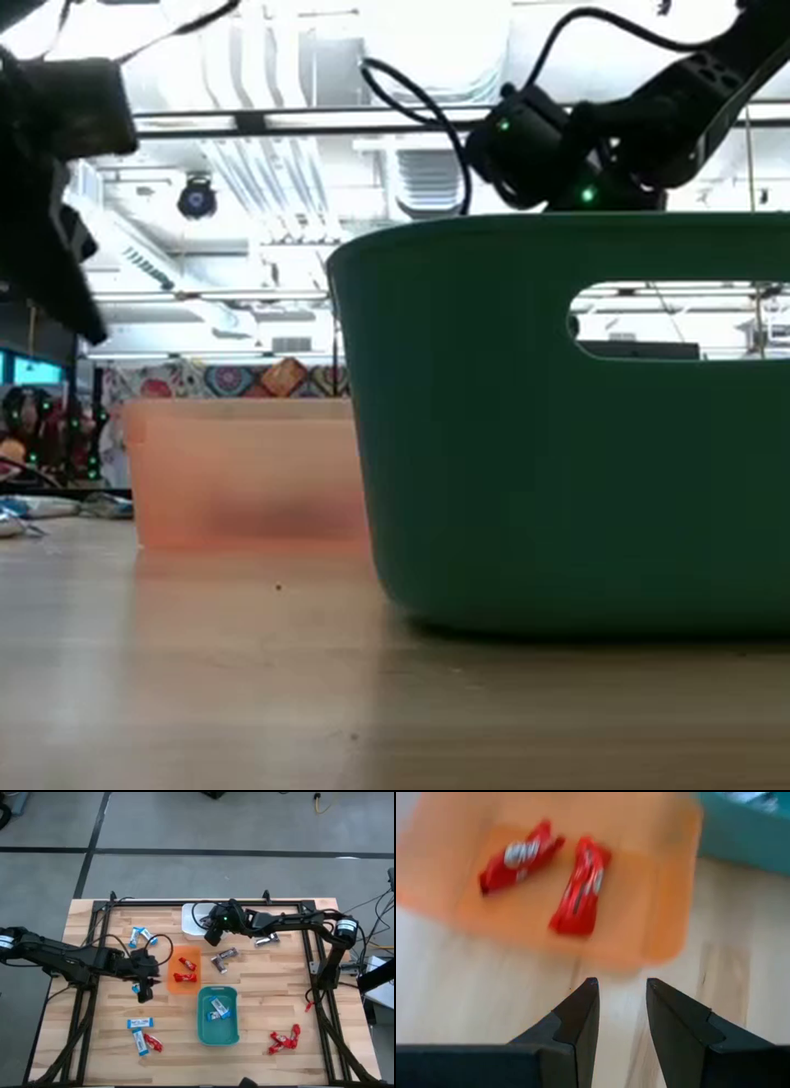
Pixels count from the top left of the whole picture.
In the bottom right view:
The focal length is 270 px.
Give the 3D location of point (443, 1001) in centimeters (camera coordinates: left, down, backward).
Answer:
(11.4, 4.7, -20.3)

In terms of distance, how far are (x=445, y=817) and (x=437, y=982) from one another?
4.85 inches

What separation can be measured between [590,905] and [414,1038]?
163mm

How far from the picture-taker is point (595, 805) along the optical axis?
253mm

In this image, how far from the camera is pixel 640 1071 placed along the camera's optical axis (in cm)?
19.5

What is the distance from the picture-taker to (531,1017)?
0.20 metres

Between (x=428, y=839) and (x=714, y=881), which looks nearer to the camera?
(x=428, y=839)

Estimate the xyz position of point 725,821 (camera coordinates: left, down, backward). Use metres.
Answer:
(-0.095, -0.085, -0.188)

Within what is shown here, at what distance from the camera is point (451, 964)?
211 mm

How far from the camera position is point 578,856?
0.725ft

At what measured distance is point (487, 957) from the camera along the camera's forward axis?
0.21 meters

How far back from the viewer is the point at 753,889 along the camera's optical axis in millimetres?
240

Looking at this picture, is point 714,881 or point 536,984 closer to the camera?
point 536,984

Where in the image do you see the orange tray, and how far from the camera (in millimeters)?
(663, 891), 221 millimeters

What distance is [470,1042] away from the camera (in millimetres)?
196

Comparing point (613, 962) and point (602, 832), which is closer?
point (613, 962)

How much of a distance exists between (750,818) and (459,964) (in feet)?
0.78

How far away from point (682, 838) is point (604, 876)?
0.236 ft
